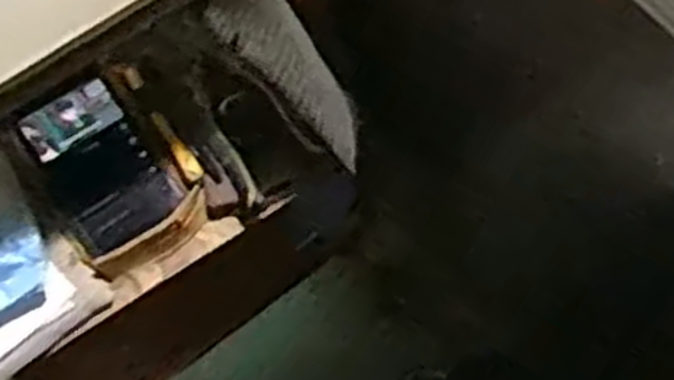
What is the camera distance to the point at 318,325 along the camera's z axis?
1.239m

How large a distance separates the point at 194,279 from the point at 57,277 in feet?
0.944

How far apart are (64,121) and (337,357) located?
0.587 m

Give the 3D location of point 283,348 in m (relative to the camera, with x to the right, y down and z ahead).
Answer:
(-0.067, 0.203, 1.253)

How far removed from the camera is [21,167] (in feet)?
2.432

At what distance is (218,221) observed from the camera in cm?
76.4

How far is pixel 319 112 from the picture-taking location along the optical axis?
74.2 cm

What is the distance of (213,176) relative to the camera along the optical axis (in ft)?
2.468

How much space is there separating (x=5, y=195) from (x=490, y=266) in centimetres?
63.3

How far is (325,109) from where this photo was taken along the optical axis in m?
0.739

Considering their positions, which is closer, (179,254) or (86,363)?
(179,254)

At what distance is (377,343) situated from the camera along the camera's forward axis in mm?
1211

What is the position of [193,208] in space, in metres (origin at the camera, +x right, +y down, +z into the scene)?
(-0.109, 0.013, 0.751)

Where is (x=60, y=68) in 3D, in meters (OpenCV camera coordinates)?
(-0.159, -0.070, 0.566)

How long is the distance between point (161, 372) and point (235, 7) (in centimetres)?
42.0

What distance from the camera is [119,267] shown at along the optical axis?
0.740m

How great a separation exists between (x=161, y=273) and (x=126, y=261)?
0.104 feet

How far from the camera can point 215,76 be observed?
2.544ft

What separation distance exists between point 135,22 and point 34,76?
0.064m

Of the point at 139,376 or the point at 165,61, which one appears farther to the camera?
the point at 139,376
